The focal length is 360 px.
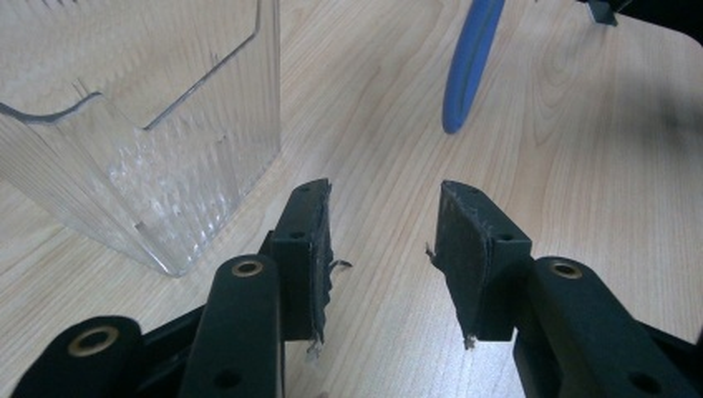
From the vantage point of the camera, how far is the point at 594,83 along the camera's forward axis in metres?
0.29

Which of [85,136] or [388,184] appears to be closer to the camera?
[85,136]

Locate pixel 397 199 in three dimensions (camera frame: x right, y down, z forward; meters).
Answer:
(0.026, 0.000, 0.208)

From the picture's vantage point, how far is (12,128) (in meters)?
0.09

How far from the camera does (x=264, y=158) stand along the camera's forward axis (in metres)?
0.20

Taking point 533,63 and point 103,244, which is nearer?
point 103,244

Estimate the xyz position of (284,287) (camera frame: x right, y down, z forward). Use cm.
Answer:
(-1.4, 1.9, 7.7)

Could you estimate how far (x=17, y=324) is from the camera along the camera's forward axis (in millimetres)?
156

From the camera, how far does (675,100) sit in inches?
11.43

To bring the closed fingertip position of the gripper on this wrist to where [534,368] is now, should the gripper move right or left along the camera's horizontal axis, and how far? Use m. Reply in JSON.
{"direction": "right", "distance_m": 0.025}

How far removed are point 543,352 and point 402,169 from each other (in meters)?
0.16

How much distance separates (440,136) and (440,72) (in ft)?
0.24

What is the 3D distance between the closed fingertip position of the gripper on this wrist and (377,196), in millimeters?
95

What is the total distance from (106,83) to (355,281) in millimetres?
173

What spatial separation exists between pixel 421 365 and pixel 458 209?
0.10 meters

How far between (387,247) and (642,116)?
0.24 meters

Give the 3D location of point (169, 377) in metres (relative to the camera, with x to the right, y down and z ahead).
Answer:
(-0.031, 0.031, 0.061)

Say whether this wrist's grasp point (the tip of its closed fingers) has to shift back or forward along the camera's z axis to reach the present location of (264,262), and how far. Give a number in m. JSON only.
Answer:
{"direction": "back", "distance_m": 0.039}

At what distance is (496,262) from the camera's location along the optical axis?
0.08m

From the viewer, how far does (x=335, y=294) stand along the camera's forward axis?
17.3 cm

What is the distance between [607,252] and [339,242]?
0.15 metres

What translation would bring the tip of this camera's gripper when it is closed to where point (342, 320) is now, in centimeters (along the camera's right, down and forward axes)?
(-1.4, 4.9, 5.3)

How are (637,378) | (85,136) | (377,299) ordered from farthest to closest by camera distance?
(377,299) → (85,136) → (637,378)

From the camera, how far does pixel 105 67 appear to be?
0.630 feet

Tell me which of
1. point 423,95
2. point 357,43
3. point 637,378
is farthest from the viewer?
point 357,43

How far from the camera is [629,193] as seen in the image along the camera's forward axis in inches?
8.94

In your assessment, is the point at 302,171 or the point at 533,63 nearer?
the point at 302,171
